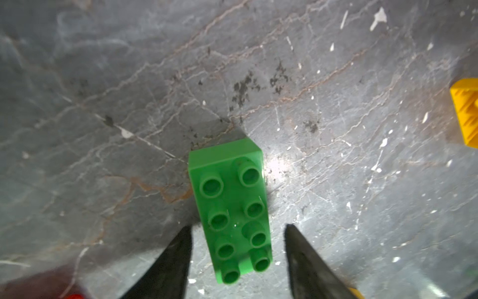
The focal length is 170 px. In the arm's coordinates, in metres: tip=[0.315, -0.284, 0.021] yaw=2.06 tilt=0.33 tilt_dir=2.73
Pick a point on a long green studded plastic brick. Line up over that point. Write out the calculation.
Long green studded plastic brick: at (226, 176)
Where the gripper would land: (238, 237)
Gap right in the image ~ -0.009 m
Gap up in the image ~ 0.043 m
Image right, in the arm's axes = (cos(yaw), sin(yaw)) = (cos(2.06), sin(2.06)) = (-0.470, 0.883)
Image up, in the arm's axes = (-sin(yaw), cos(yaw)) = (-0.883, -0.470)
Move = gap right * image right + gap up * image up = -0.009 * (-0.470, 0.883) + 0.043 * (-0.883, -0.470) = (-0.034, -0.028) m
Target = tip + move = (0.315, -0.284) + (-0.034, -0.028) = (0.281, -0.312) m
Distance to move = sqrt((-0.034)**2 + (-0.028)**2) = 0.044 m
Lined up to begin with (within 0.02 m)? 0.044 >= 0.02, so no
